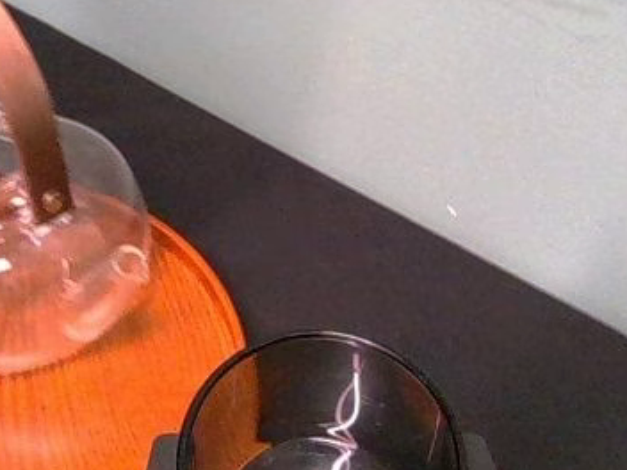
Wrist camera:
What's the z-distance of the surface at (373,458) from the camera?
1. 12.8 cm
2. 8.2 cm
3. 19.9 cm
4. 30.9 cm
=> 3
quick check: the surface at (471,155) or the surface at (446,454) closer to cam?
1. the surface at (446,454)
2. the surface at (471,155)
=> 1
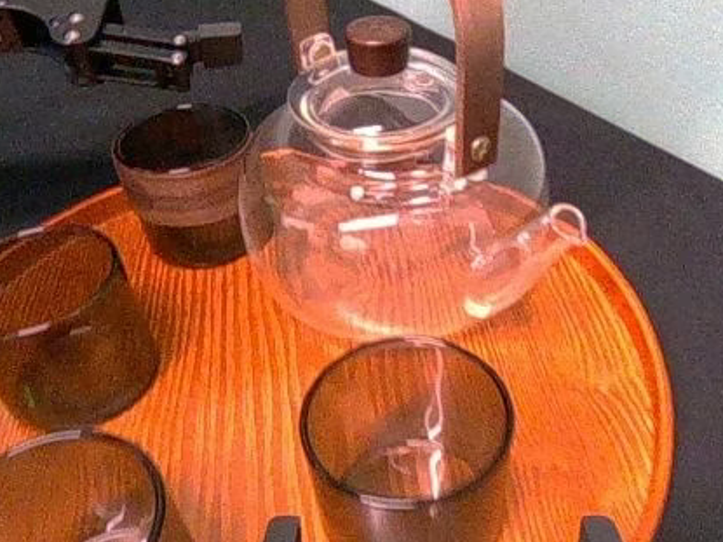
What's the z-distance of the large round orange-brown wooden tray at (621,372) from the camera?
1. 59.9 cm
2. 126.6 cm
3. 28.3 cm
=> 3
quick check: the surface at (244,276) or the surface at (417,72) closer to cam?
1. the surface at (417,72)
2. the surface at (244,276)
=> 1
